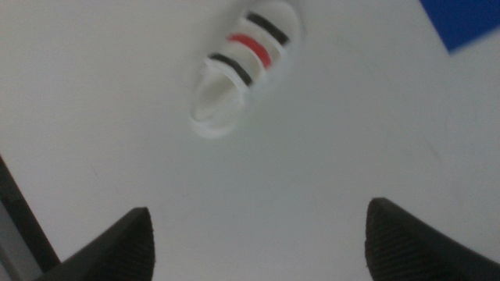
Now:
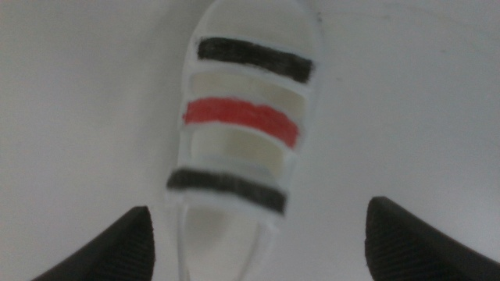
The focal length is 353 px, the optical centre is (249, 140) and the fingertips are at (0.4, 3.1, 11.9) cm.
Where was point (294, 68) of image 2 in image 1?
[280, 36]
